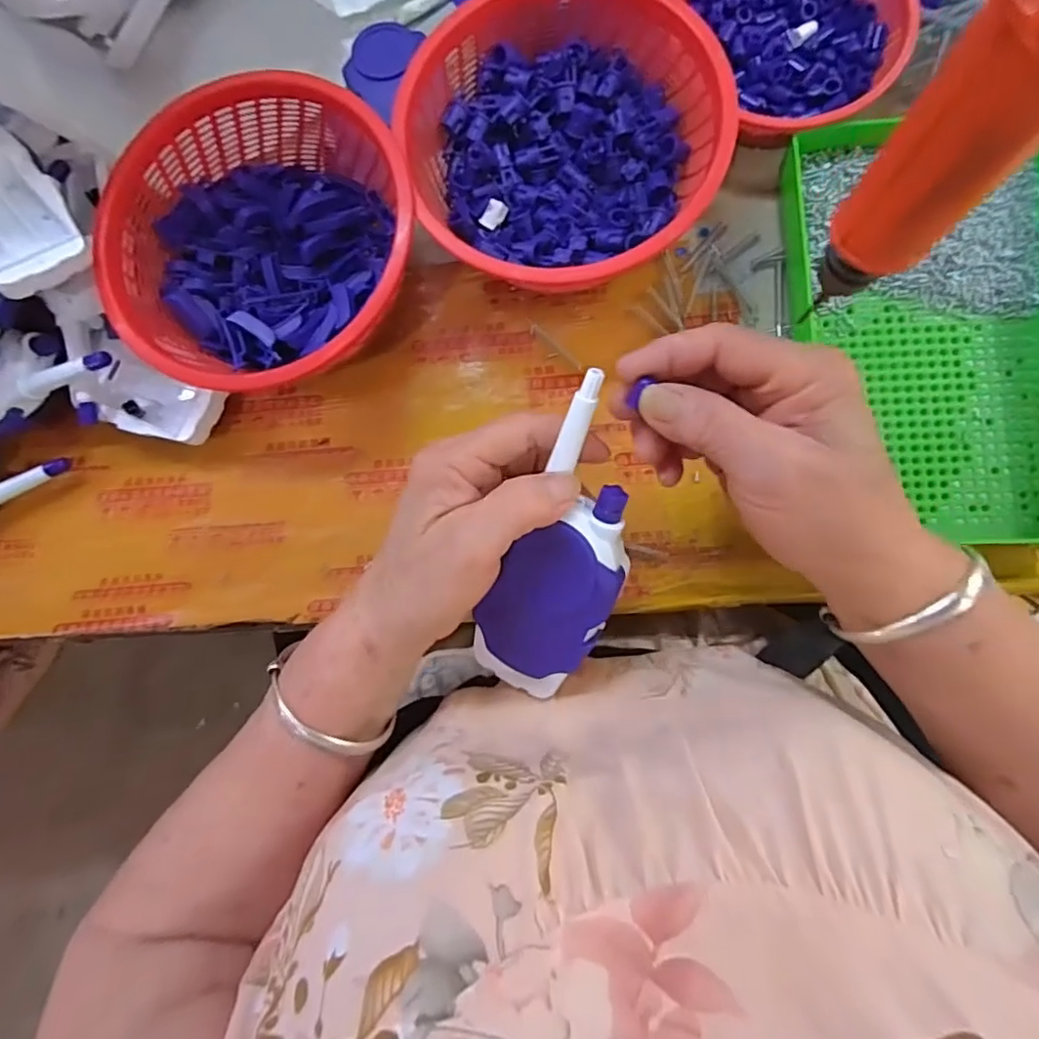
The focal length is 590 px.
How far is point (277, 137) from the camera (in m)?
0.326
